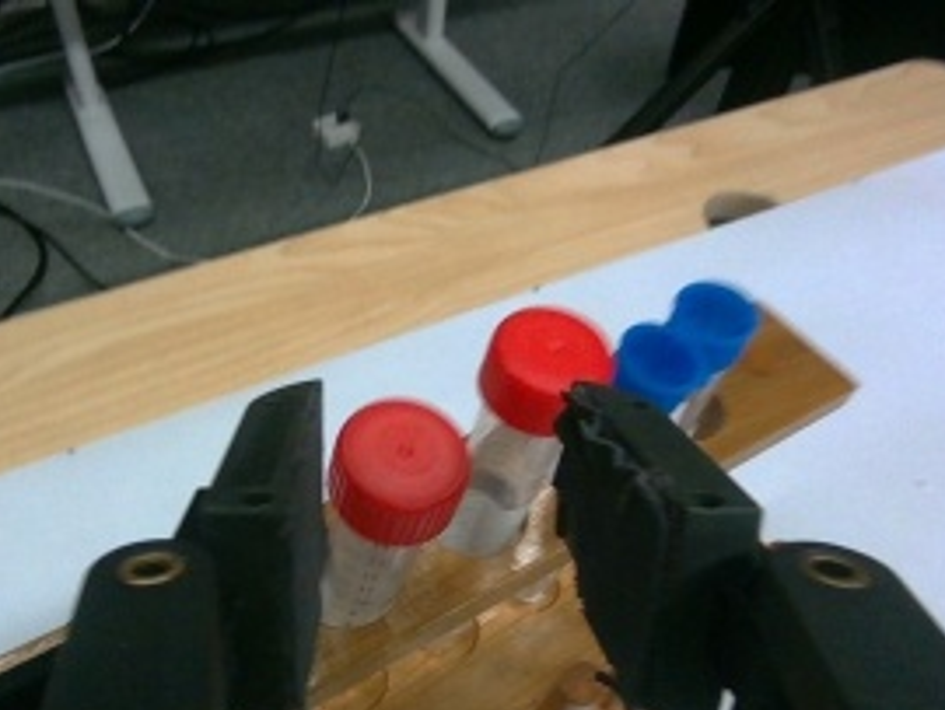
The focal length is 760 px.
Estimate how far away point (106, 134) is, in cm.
140.0
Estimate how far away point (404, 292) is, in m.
0.353
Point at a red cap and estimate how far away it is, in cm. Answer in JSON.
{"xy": [397, 473], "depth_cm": 10.4}
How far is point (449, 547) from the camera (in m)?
0.154
